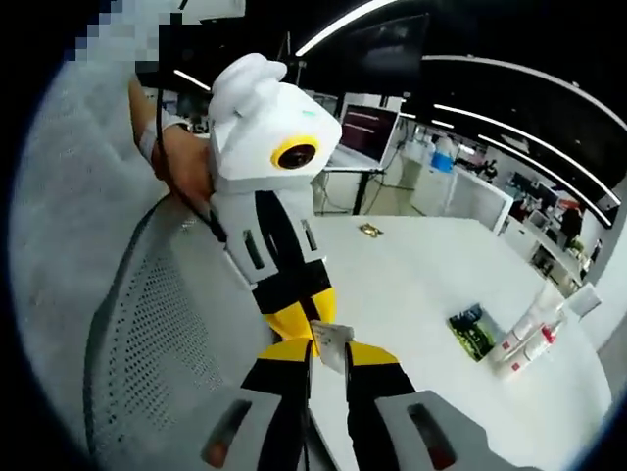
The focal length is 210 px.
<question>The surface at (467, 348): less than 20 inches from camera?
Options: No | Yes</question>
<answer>Yes</answer>
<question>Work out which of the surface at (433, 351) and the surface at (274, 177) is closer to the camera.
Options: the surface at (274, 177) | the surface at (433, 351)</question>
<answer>the surface at (274, 177)</answer>
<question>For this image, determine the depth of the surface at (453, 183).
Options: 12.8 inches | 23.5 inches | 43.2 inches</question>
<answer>43.2 inches</answer>
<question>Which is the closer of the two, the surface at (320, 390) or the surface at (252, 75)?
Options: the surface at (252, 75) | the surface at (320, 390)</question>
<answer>the surface at (252, 75)</answer>
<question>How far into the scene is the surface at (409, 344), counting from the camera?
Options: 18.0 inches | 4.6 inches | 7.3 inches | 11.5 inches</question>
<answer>11.5 inches</answer>
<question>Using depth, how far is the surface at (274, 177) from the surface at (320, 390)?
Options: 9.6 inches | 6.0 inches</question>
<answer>9.6 inches</answer>
